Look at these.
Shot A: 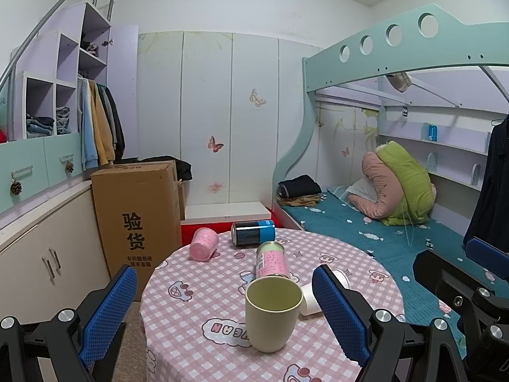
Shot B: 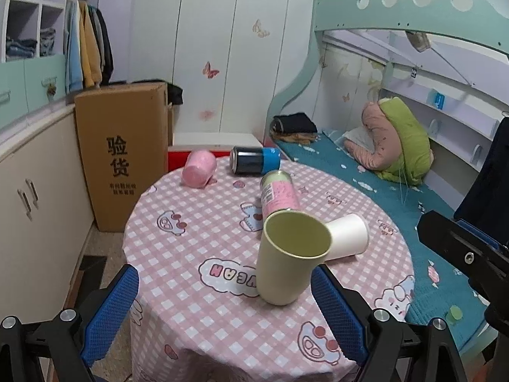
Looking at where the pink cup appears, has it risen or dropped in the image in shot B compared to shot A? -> risen
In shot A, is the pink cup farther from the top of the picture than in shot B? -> yes
